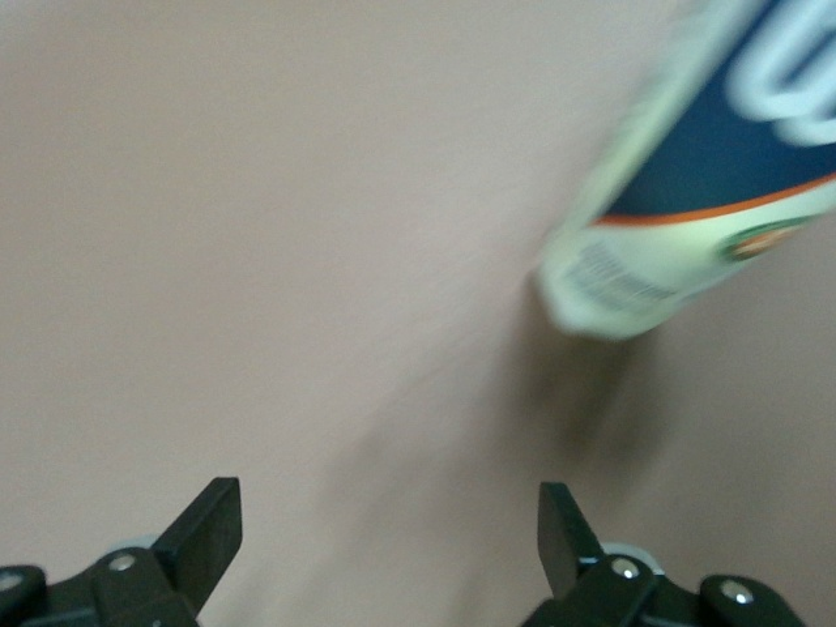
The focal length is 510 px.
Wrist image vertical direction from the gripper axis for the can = up
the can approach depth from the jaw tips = 0.4 inches
